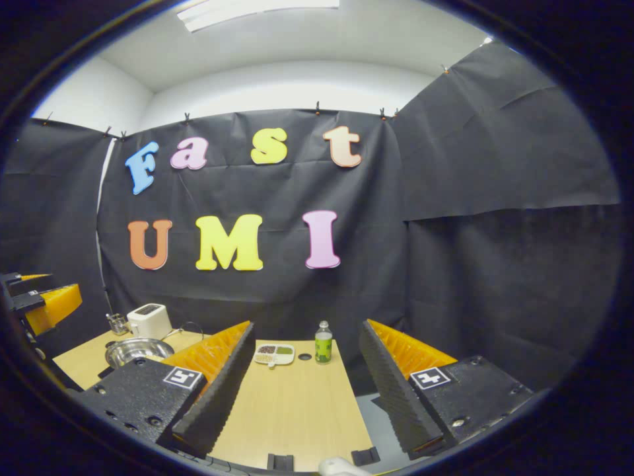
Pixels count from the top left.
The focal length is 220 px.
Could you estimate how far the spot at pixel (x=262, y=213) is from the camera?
1.035m.
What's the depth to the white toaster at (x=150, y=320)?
0.651m.
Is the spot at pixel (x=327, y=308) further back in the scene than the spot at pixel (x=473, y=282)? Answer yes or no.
Yes.
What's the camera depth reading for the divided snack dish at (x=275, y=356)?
0.708m.
